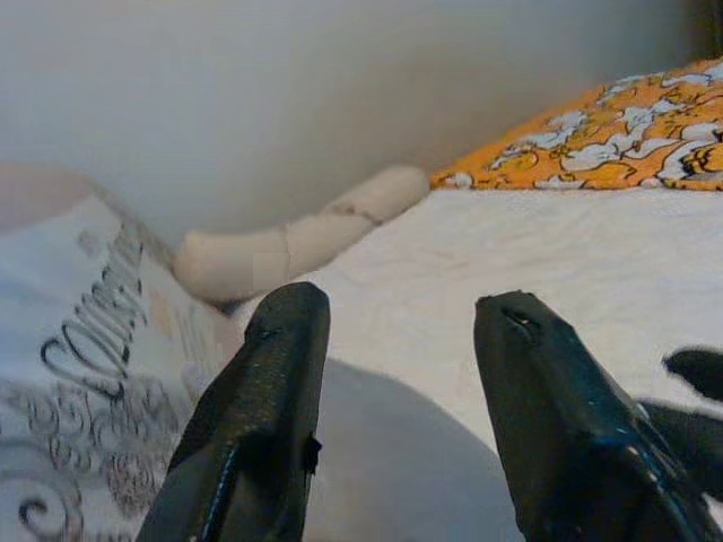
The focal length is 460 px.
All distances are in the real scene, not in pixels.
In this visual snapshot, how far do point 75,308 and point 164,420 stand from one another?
0.393 feet

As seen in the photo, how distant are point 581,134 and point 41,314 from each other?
1.247 m

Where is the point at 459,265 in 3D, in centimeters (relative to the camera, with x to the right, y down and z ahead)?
(17.8, -1.3, 87.2)

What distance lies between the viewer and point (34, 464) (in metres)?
0.198

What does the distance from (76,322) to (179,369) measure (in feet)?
0.505

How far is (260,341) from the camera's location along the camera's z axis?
0.246ft

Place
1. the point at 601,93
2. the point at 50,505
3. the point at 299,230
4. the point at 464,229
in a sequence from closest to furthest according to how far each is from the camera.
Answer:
the point at 50,505 → the point at 464,229 → the point at 299,230 → the point at 601,93

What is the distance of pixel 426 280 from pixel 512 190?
377 mm

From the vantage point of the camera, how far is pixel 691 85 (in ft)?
3.830

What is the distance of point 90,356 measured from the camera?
1.063 feet

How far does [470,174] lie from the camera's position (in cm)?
126.1

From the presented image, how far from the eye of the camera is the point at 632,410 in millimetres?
63

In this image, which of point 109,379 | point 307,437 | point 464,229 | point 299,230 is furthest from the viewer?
point 299,230

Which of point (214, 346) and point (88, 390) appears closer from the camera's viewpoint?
point (88, 390)

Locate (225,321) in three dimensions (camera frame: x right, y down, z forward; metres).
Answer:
(-0.303, 0.106, 1.008)

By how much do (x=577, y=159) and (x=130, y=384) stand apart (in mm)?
1028

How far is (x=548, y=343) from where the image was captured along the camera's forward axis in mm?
73

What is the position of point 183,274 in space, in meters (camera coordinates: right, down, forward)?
(-0.411, 0.005, 1.051)

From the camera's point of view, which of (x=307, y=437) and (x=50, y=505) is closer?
(x=307, y=437)

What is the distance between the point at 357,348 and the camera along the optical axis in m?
0.765

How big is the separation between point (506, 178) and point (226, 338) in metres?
0.751

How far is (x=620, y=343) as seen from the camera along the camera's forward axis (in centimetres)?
53.2

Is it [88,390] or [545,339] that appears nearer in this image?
[545,339]
